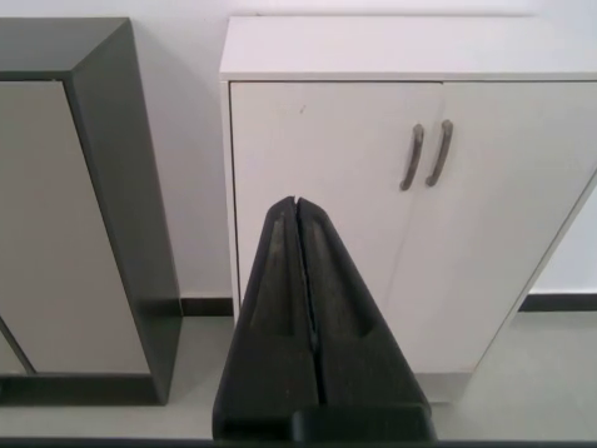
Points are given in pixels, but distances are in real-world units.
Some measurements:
* **dist the spot at pixel column 361, row 199 to the spot at pixel column 95, row 269:** 16.7 inches
* **dist the spot at pixel column 386, row 138 to the spot at pixel column 487, row 49:** 7.3 inches
* **dist the spot at pixel column 204, row 244 to the spot at pixel column 444, row 139:** 25.0 inches
* **lens-to-spot at pixel column 95, row 269 distance:** 25.0 inches
* **farthest of the spot at pixel column 429, row 232 and the spot at pixel column 204, row 244:** the spot at pixel column 204, row 244
